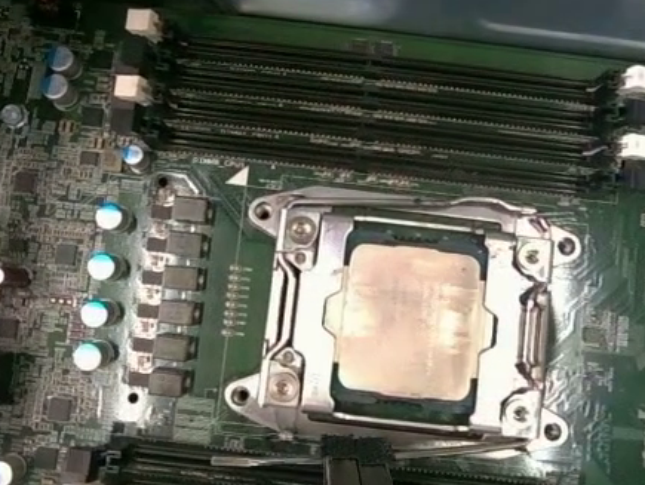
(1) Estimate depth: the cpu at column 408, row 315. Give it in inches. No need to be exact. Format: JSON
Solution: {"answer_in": 7}
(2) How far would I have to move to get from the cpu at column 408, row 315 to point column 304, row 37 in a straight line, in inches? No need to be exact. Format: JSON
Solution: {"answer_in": 4}
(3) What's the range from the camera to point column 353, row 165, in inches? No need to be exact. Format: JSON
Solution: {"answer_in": 7}
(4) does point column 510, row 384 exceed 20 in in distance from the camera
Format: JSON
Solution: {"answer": false}
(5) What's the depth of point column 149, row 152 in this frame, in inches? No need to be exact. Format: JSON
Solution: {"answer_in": 7}
